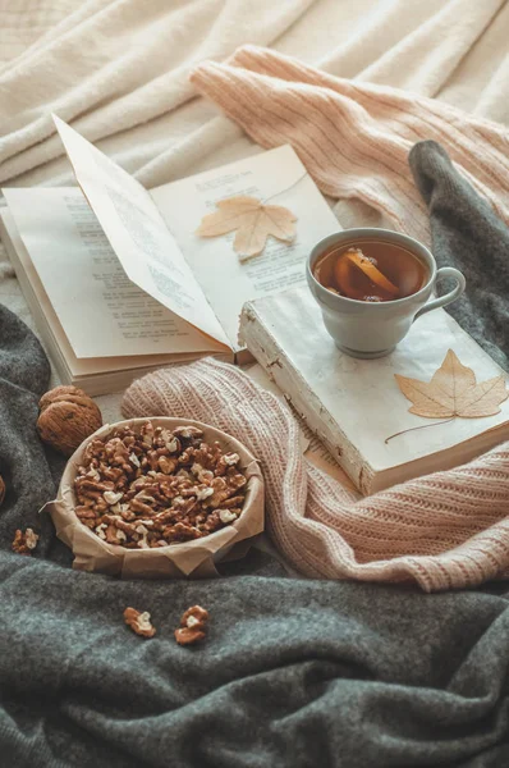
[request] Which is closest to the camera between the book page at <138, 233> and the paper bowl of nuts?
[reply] paper bowl of nuts
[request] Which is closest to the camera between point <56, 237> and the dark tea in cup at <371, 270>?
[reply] dark tea in cup at <371, 270>
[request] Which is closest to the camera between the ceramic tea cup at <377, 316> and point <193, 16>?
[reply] ceramic tea cup at <377, 316>
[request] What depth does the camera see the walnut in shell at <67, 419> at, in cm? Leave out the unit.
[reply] 96.0
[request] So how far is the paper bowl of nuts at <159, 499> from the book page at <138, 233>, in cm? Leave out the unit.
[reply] 25.5
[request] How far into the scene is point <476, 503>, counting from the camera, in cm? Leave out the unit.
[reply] 91.0
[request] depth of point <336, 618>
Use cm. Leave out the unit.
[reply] 84.1
